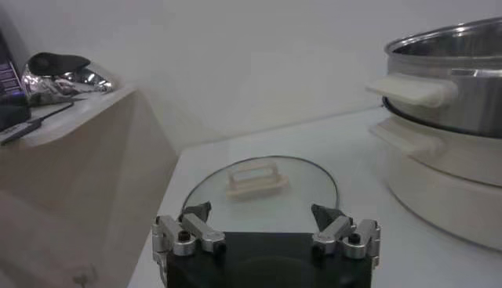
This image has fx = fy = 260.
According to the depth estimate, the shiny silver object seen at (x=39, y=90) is 0.574 metres from the camera.
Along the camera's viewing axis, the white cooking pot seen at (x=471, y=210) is 0.286 metres out.
